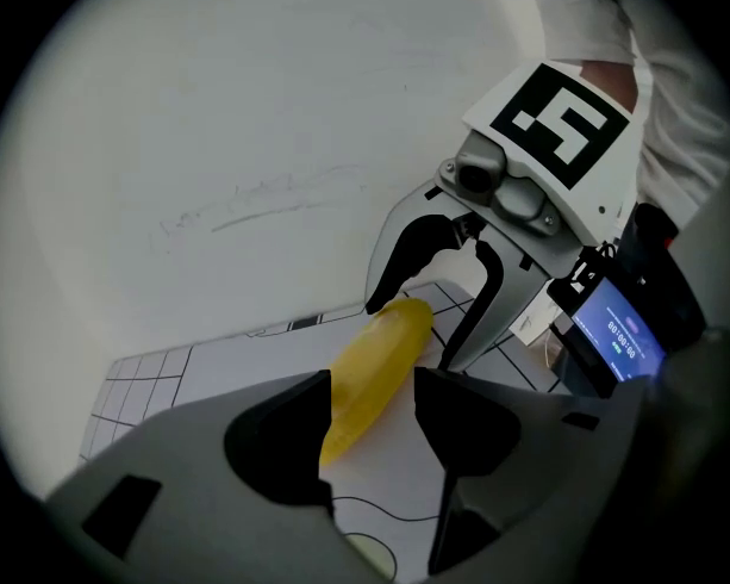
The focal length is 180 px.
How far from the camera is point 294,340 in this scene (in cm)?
18.7

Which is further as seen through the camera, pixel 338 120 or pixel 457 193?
pixel 338 120

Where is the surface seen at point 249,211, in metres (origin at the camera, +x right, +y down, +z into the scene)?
(-0.104, -0.072, 0.138)

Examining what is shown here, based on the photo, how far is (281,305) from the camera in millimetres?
195

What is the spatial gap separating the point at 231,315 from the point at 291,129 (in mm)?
200

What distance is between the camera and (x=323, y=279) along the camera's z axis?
7.64 inches

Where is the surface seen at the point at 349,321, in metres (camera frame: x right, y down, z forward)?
(-0.018, 0.033, 0.203)

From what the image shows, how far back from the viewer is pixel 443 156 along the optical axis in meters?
0.16

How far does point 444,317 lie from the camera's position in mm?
192

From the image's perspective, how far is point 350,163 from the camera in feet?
0.46

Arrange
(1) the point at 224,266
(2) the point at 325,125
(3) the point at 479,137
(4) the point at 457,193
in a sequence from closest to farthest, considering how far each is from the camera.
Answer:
(3) the point at 479,137, (4) the point at 457,193, (2) the point at 325,125, (1) the point at 224,266

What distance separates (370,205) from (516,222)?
0.13 m

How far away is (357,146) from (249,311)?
0.21 m

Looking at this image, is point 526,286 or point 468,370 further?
point 468,370

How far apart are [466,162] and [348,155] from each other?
4.39 inches

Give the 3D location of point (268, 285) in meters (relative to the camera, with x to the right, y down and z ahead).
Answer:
(-0.103, -0.006, 0.179)

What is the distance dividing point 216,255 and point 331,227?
119 millimetres

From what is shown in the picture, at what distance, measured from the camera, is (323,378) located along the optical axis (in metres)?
0.09

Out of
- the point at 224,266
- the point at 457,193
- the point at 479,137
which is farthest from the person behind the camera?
the point at 224,266

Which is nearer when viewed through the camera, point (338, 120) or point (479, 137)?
point (479, 137)

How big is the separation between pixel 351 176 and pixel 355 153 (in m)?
0.02

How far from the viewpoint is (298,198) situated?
5.72 inches

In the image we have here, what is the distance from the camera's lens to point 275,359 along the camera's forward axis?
0.17 meters
